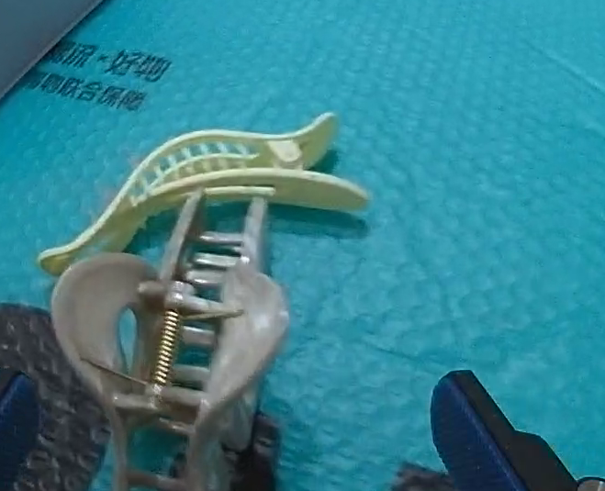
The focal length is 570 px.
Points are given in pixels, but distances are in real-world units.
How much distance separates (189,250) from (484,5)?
18.5cm

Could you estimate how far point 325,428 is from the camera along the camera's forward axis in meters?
0.157

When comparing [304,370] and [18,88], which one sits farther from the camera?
[18,88]

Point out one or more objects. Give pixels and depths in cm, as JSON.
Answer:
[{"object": "teal bubble mailer", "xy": [431, 51], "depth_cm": 23.0}, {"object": "pale yellow hair clip", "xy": [211, 180], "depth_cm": 17.8}]

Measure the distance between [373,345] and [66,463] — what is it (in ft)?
0.325

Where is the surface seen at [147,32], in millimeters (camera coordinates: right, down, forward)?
(-71, -100, 244)

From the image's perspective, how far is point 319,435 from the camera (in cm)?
15.6

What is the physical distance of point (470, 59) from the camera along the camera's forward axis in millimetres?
228

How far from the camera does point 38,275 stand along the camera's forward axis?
7.13 inches

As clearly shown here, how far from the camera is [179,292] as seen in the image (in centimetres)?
12.5

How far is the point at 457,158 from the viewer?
0.202 metres

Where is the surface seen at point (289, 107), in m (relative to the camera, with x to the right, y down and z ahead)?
(-0.005, -0.054, 0.217)

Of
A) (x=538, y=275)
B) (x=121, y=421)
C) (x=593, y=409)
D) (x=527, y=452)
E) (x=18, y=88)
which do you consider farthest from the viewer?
(x=18, y=88)

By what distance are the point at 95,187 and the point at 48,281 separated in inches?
1.60

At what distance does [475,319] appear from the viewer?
172 millimetres

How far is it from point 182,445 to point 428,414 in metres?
0.072

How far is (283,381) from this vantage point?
164 mm

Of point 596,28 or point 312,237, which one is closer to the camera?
point 312,237
